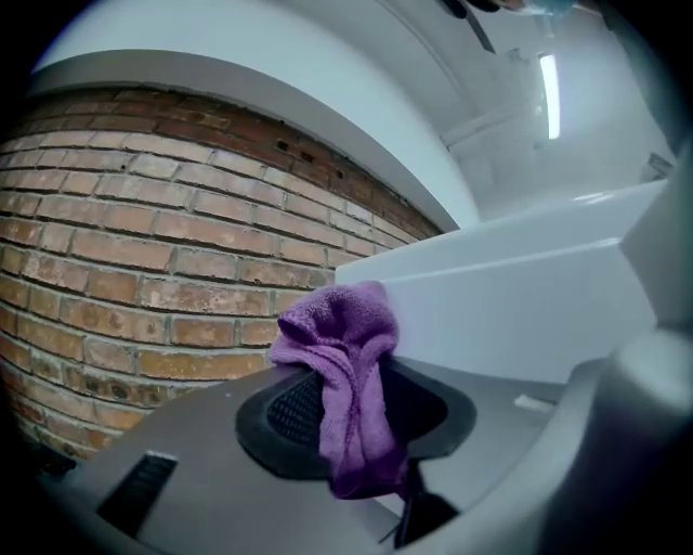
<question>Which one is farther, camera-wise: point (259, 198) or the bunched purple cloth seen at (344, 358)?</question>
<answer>Point (259, 198).</answer>
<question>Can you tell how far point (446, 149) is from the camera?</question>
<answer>145.8cm.</answer>
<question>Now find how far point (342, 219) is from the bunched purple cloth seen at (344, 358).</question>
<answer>42.7cm.</answer>
